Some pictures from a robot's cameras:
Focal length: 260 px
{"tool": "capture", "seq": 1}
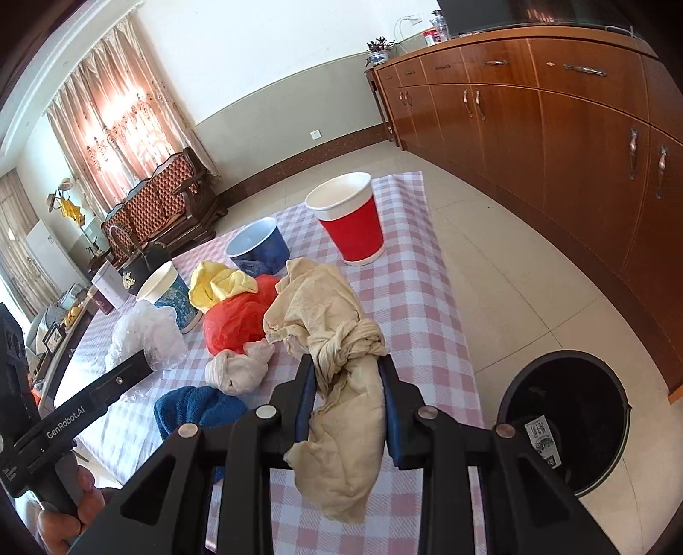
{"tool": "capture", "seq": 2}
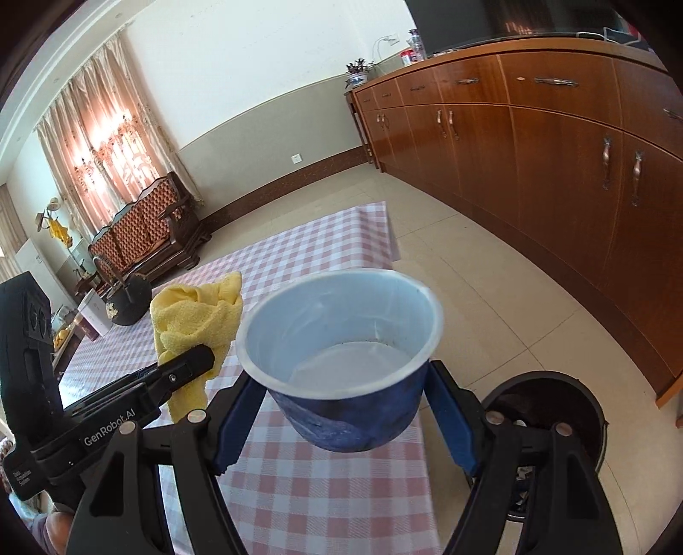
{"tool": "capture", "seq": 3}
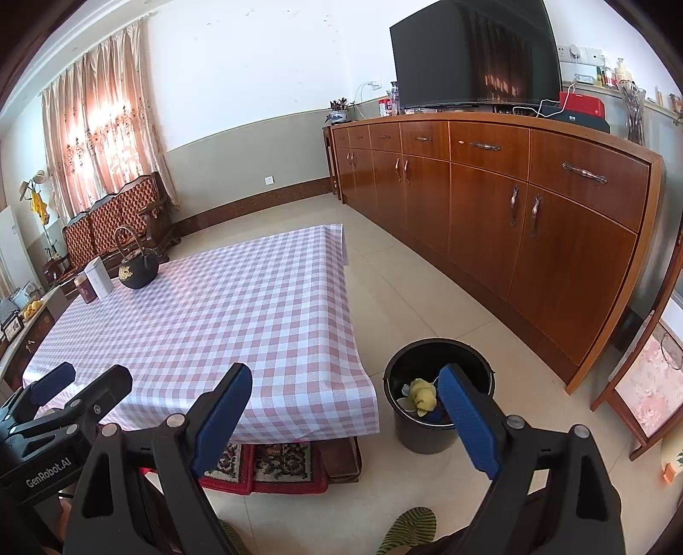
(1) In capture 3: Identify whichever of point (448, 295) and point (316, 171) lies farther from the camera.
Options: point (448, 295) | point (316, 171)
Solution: point (316, 171)
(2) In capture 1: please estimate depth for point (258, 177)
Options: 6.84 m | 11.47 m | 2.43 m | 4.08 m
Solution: 2.43 m
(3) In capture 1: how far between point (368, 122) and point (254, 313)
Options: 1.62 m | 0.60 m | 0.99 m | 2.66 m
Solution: 2.66 m
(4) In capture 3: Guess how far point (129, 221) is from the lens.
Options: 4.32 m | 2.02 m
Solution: 2.02 m
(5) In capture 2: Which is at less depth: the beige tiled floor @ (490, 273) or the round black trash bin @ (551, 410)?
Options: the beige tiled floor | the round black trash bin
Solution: the round black trash bin
